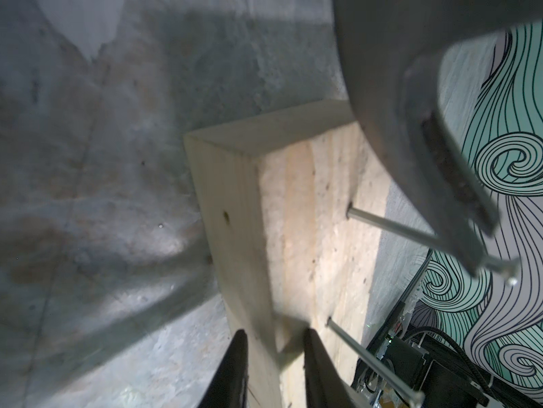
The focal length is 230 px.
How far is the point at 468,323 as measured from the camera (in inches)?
23.74

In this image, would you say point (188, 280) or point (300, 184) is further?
point (188, 280)

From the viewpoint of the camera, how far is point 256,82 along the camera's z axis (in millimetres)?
87

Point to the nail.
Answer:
(394, 227)

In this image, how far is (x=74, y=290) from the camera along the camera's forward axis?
66 mm

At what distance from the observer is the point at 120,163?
65mm

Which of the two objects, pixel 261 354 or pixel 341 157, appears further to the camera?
pixel 261 354

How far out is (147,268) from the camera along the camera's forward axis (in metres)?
0.079

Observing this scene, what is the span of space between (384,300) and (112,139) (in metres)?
0.402

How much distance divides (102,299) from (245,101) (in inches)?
3.08

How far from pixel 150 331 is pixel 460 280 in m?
0.748

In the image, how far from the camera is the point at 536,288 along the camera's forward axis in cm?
48.2

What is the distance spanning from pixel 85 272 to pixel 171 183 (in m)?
0.034

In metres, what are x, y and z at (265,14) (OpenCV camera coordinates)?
(-0.002, -0.062, 0.082)

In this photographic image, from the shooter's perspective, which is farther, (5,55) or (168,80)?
(168,80)

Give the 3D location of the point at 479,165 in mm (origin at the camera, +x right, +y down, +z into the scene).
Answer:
(447, -76, 484)

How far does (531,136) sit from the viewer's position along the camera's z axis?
41.9 centimetres

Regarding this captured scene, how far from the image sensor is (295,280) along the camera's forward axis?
7.4cm
